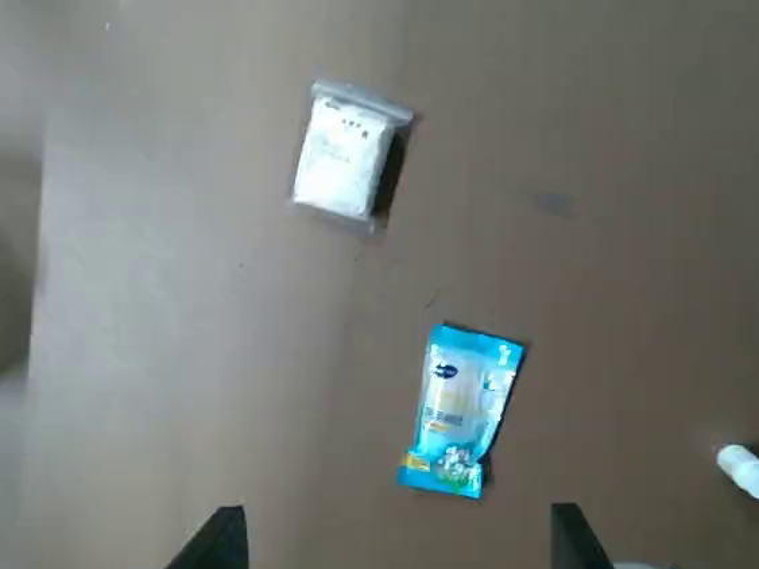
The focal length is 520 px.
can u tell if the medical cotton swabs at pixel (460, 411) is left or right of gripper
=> right
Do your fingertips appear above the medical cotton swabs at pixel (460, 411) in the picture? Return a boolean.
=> false
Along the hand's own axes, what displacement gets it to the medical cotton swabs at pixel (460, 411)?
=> right by 1.4 in / down by 3.0 in / forward by 14.7 in
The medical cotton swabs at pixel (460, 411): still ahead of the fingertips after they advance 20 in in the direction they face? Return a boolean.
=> false
